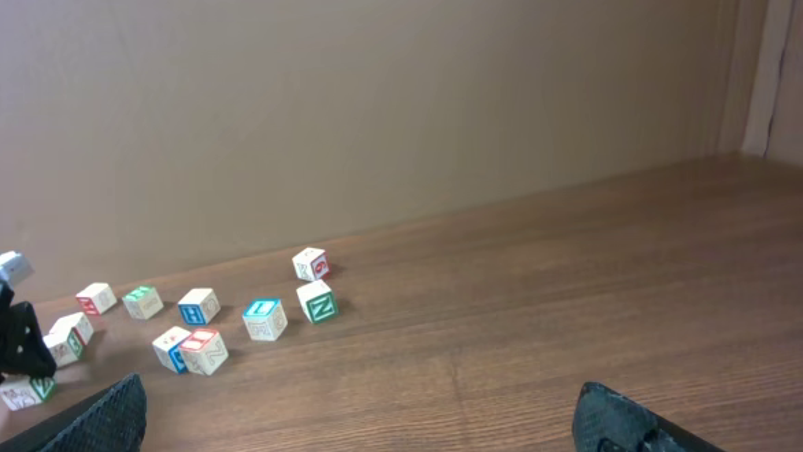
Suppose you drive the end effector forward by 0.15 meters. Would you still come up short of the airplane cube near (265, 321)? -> yes
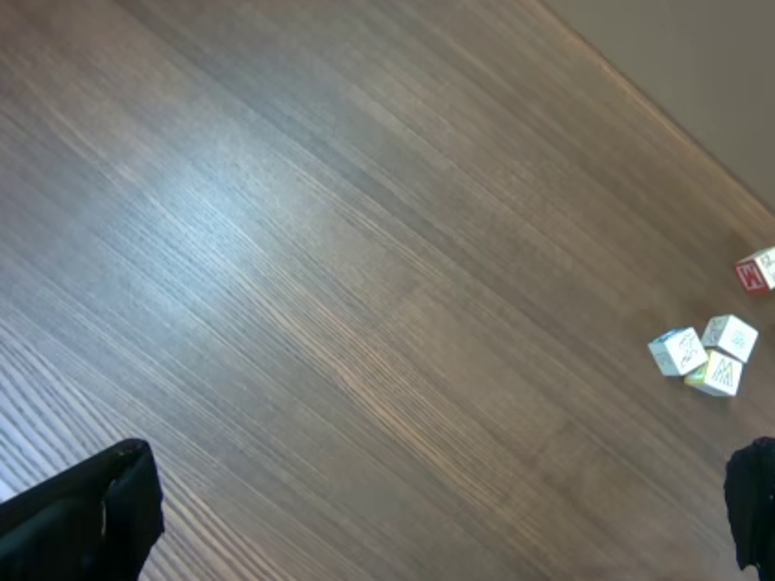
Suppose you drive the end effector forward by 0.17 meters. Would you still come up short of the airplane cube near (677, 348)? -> yes
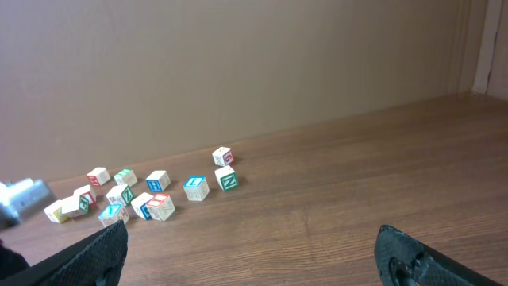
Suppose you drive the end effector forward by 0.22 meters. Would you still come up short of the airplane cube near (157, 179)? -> yes
